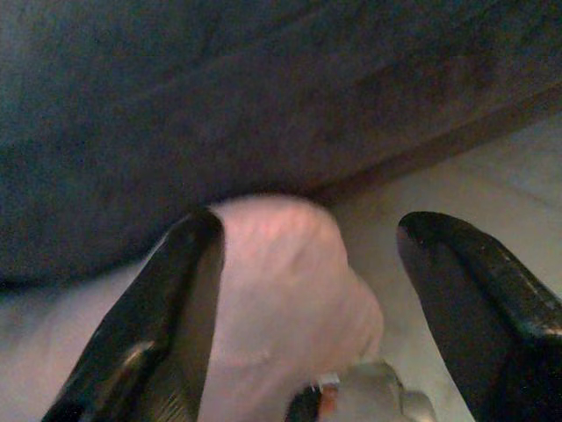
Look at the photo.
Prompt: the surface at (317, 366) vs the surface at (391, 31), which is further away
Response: the surface at (317, 366)

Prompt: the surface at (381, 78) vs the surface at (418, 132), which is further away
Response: the surface at (418, 132)

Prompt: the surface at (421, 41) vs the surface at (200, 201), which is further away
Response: the surface at (200, 201)

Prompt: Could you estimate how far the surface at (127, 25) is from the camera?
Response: 14 cm

